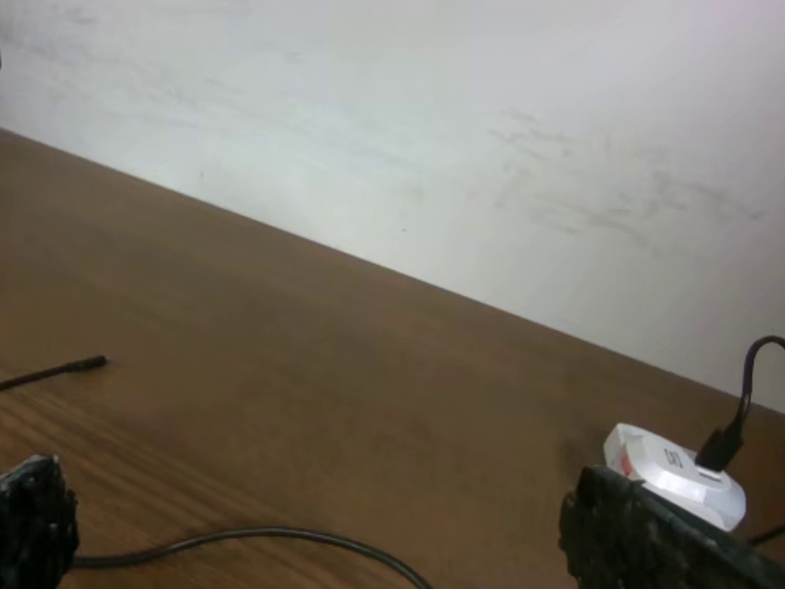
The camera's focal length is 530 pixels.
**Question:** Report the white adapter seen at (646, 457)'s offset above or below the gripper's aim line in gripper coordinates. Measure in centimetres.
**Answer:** Go 16.2 centimetres down.

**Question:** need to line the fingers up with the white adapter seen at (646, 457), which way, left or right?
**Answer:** Confirmed: right.

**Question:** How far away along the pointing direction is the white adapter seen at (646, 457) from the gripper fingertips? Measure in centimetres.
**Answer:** Around 19.0 centimetres to go.

